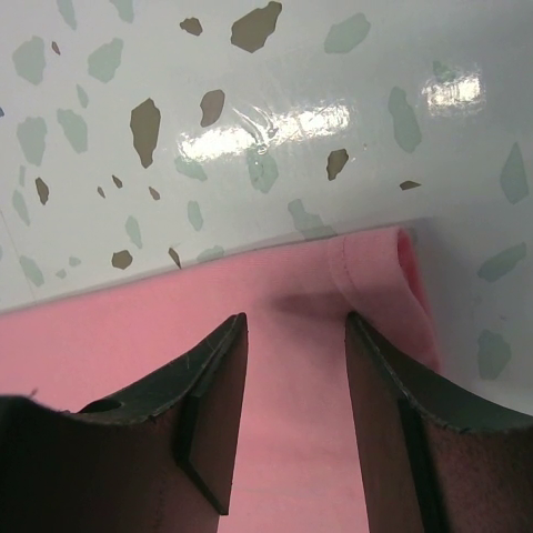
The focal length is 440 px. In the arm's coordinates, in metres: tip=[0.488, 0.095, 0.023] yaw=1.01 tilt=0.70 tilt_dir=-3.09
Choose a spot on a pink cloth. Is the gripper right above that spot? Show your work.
Pink cloth: pixel (77, 349)
Going straight down, the gripper lands at: (306, 316)
Offset right in the picture ~ -0.135 m
Offset up in the picture ~ -0.046 m
Picture right, in the arm's axes = (cos(yaw), sin(yaw)) = (cos(1.01), sin(1.01)) = (0.532, 0.847)
Picture up, in the arm's axes = (-sin(yaw), cos(yaw)) = (-0.847, 0.532)
Move = offset right * picture right + offset up * picture up = -0.135 * (0.532, 0.847) + (-0.046) * (-0.847, 0.532) = (-0.033, -0.139) m
Goal = tip + move = (0.488, 0.095) + (-0.033, -0.139) = (0.455, -0.044) m
Distance to move = sqrt((-0.033)**2 + (-0.139)**2) = 0.143 m
Lined up (within 0.02 m)? 0.143 >= 0.02, so no
